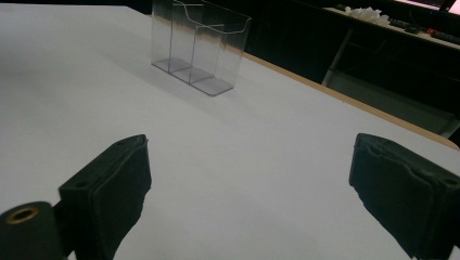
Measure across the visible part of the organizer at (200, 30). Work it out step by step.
Actual size ≈ 13.3 cm
Edges: (152, 35), (241, 56)
Apparent size = √((241 − 152)² + (56 − 35)²) = 91 px
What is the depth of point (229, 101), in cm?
32.5
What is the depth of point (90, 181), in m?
0.060
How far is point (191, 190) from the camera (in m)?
0.189
